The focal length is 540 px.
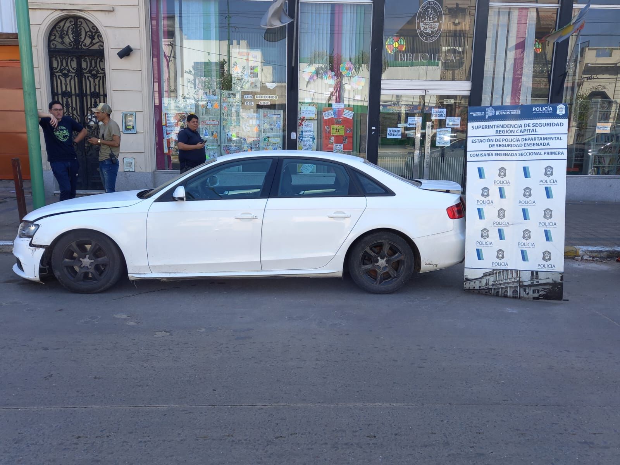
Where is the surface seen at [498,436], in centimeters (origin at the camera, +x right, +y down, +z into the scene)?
(115, 124, 326)

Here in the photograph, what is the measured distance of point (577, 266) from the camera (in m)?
7.57

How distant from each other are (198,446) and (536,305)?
4.13 m

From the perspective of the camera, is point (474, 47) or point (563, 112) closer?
point (563, 112)

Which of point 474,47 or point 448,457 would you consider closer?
point 448,457

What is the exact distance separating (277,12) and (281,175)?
6902 mm

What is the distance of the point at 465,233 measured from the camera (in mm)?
6023

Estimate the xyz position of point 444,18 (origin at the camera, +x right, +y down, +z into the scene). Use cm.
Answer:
(301, -479, 1201)

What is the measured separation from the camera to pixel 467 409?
3574 millimetres

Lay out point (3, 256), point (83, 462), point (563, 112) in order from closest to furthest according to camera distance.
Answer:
point (83, 462), point (563, 112), point (3, 256)

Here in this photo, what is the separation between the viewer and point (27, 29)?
7.87 metres

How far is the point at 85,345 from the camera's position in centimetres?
454

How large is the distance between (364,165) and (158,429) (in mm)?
3732

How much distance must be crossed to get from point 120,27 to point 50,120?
412 centimetres

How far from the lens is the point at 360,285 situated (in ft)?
19.6

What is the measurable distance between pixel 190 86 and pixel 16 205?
14.6 ft

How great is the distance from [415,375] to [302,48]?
31.6 feet

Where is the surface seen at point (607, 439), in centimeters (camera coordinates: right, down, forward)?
(179, 125, 323)

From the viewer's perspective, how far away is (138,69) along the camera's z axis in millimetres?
11648

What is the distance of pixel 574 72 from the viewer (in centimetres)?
1217

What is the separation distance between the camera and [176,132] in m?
12.3

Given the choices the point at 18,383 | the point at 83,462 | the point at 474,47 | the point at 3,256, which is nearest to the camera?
the point at 83,462

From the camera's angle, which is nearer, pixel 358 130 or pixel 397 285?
pixel 397 285
